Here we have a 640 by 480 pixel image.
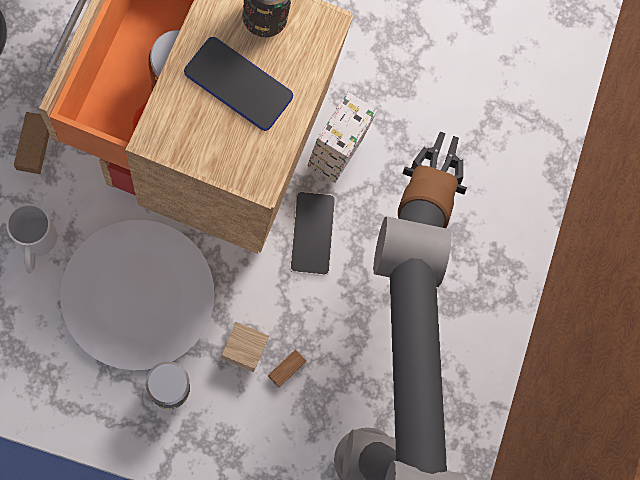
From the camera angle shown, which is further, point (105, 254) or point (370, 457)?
point (105, 254)

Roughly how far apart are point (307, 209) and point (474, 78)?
38.9 cm

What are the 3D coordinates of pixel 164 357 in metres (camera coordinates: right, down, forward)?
(-0.251, 0.190, 1.752)

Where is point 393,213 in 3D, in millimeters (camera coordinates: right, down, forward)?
(126, -45, 1860)

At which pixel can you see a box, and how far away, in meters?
(32,144), 1.784 meters

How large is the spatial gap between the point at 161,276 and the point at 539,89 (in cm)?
74.6

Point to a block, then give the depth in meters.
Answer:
(287, 368), 1.763 meters

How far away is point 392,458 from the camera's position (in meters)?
1.444

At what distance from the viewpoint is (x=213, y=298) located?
1.778 m

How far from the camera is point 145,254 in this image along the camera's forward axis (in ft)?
5.886

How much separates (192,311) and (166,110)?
39.5 centimetres

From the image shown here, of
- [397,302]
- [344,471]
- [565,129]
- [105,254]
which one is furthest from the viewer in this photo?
[565,129]

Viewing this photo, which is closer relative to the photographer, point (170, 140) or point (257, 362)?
point (170, 140)

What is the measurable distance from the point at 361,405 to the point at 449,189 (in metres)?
0.471

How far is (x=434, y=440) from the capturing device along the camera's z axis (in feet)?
4.171

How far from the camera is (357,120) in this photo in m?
1.718

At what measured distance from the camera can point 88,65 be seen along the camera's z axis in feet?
5.253

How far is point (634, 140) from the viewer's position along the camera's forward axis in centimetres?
162.9

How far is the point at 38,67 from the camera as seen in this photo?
6.048ft
